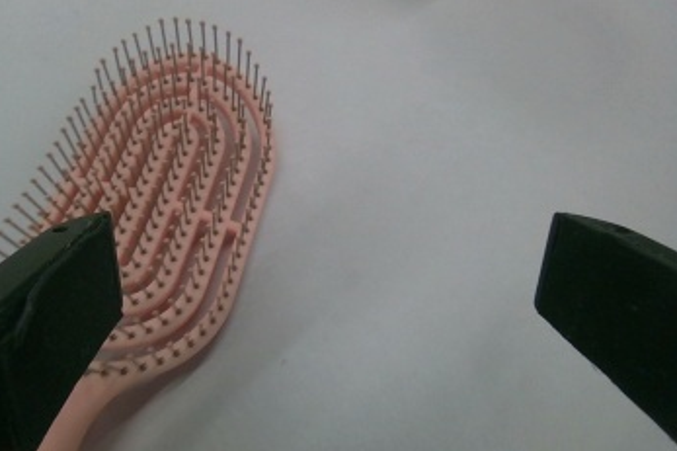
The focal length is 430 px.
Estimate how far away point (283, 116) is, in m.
0.182
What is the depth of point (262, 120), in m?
0.177
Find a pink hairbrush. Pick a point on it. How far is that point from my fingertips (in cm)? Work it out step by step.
Where the fingertips would meet: at (320, 226), depth ≈ 11.2 cm
Pink hairbrush: at (162, 157), depth ≈ 16.3 cm
Ahead = object depth − fingertip depth = 16.3 − 11.2 = 5.1 cm
Right of the fingertips ≈ -5.6 cm
Down from the fingertips ≈ -2.6 cm
Distance = √(ahead² + right² + down²) = √(5.1² + (-5.6)² + (-2.6)²) = 8.0 cm
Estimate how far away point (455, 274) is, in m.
0.161
